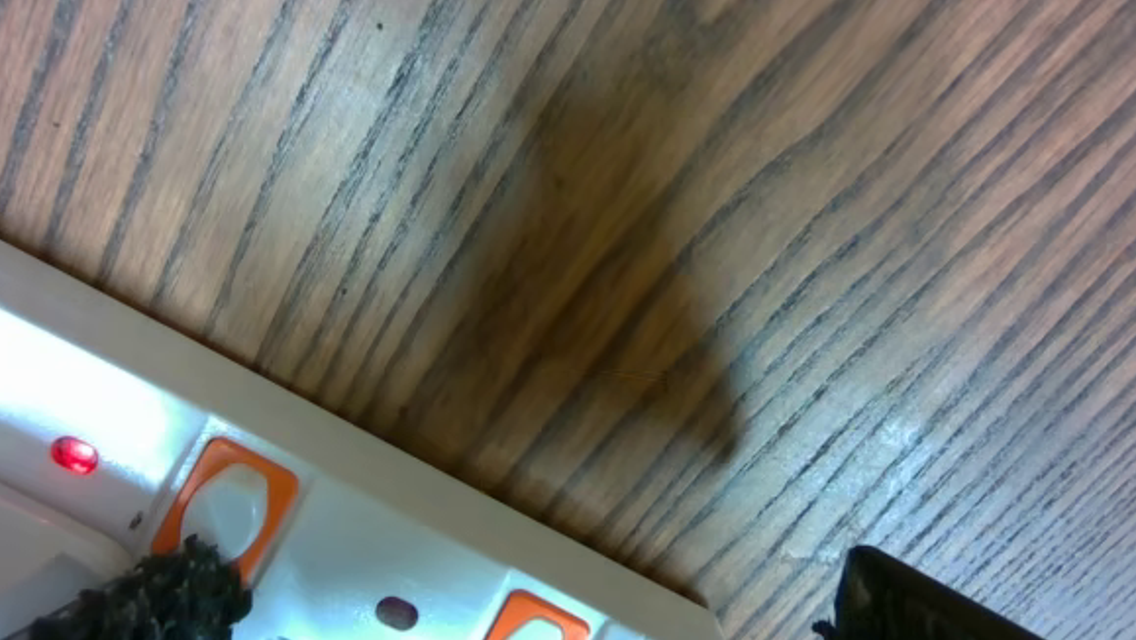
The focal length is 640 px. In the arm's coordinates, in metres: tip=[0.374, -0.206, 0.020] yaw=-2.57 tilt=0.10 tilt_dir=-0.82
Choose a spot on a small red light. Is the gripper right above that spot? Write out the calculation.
Small red light: at (73, 452)
Going straight down, the gripper lands at: (538, 478)
Offset right in the picture ≈ -0.069 m
Offset up in the picture ≈ 0.016 m
Picture right, in the arm's axes = (cos(yaw), sin(yaw)) = (cos(-2.57), sin(-2.57)) = (-0.841, -0.541)
Picture up, in the arm's axes = (-sin(yaw), cos(yaw)) = (0.541, -0.841)
Move = offset right × picture right + offset up × picture up = -0.069 × (-0.841, -0.541) + 0.016 × (0.541, -0.841) = (0.067, 0.024) m
Target = tip + move = (0.374, -0.206) + (0.067, 0.024) = (0.441, -0.182) m
Length of the move = √(0.067² + 0.024²) = 0.071 m
Lined up (within 0.02 m)? 0.071 ≥ 0.02, so no
